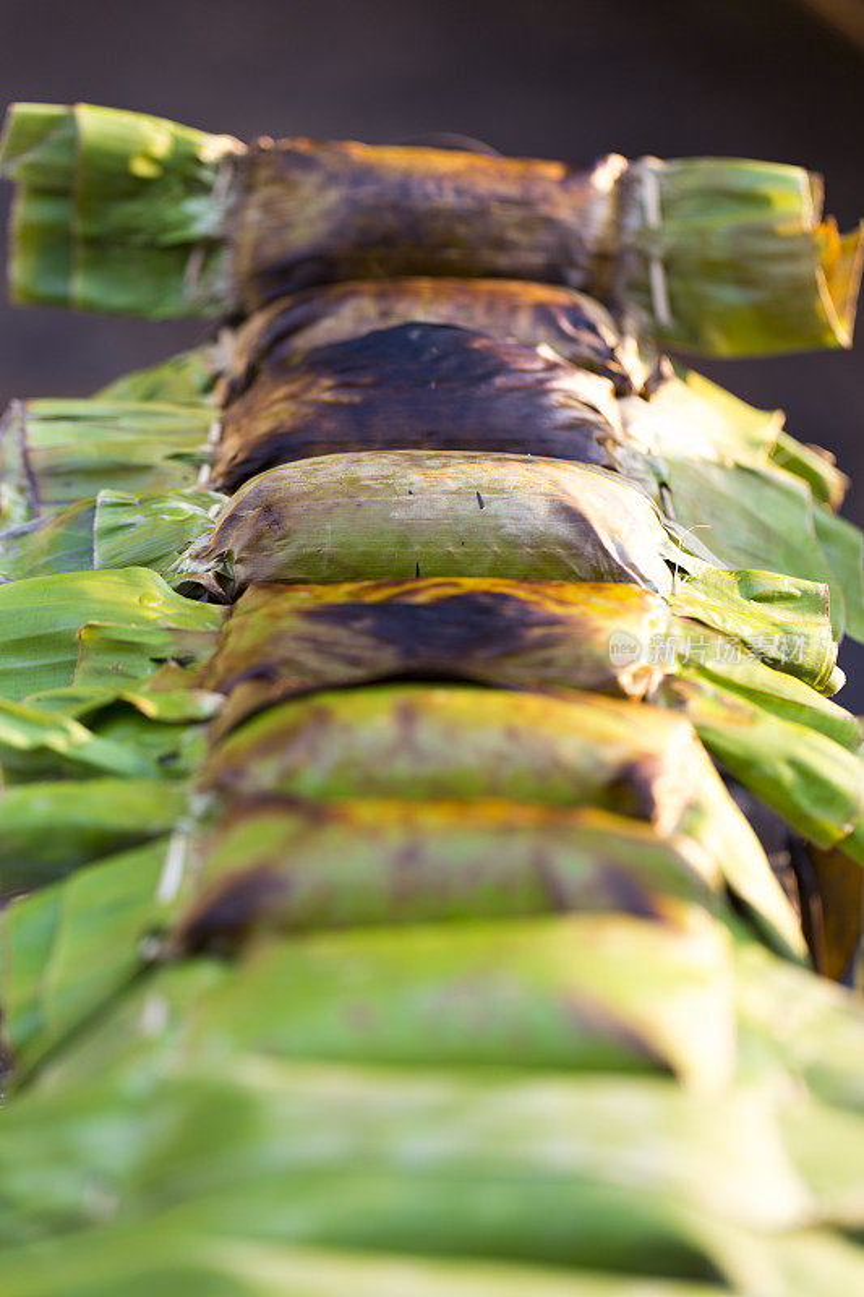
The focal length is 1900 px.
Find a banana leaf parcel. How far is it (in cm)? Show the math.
Pixel: (433, 524)
Opposite edges: (190, 548), (662, 524)
Size in pixels = sqrt((662 - 190)^2 + (548 - 524)^2) = 473 px
Actual size ≈ 12.0 cm
Distance = focal length * actual size / size in pixels = 1900 * 12.0 / 473 = 48.2 cm
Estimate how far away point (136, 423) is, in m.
0.602
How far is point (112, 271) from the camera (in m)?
0.671
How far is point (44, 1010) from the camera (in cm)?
36.6
